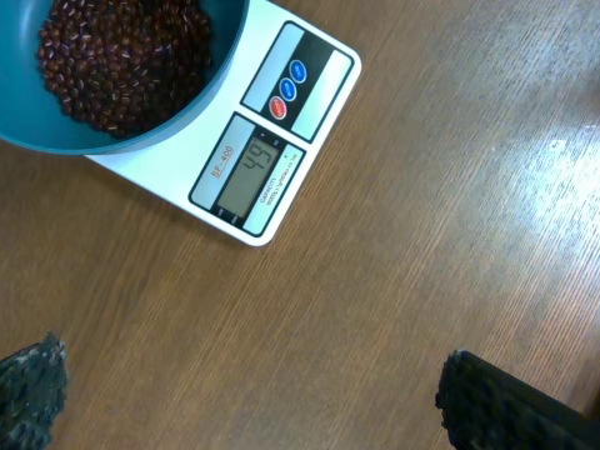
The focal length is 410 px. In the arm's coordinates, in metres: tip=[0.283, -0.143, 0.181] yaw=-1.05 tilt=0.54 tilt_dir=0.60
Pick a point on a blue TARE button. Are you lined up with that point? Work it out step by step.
Blue TARE button: pixel (296, 66)
Going straight down, the gripper lands at: (271, 296)
Gap right in the picture: about 0.018 m
Gap up in the picture: about 0.157 m
Picture right, in the arm's axes = (cos(yaw), sin(yaw)) = (cos(-1.05), sin(-1.05)) = (0.498, -0.867)
Picture up, in the arm's axes = (-sin(yaw), cos(yaw)) = (0.867, 0.498)
Move = gap right * picture right + gap up * picture up = 0.018 * (0.498, -0.867) + 0.157 * (0.867, 0.498) = (0.145, 0.063) m
New position = tip + move = (0.283, -0.143) + (0.145, 0.063) = (0.428, -0.080) m
Length of the move = sqrt(0.145^2 + 0.063^2) = 0.158 m
Lined up (within 0.02 m)? 0.158 >= 0.02, so no
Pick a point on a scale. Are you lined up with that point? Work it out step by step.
Scale: pixel (226, 169)
Going straight down, the gripper lands at: (271, 296)
Gap right in the picture: about -0.029 m
Gap up in the picture: about 0.086 m
Picture right, in the arm's axes = (cos(yaw), sin(yaw)) = (cos(-1.05), sin(-1.05)) = (0.498, -0.867)
Picture up, in the arm's axes = (-sin(yaw), cos(yaw)) = (0.867, 0.498)
Move = gap right * picture right + gap up * picture up = -0.029 * (0.498, -0.867) + 0.086 * (0.867, 0.498) = (0.060, 0.068) m
New position = tip + move = (0.283, -0.143) + (0.060, 0.068) = (0.343, -0.075) m
Length of the move = sqrt(0.060^2 + 0.068^2) = 0.091 m
Lined up (within 0.02 m)? 0.091 >= 0.02, so no
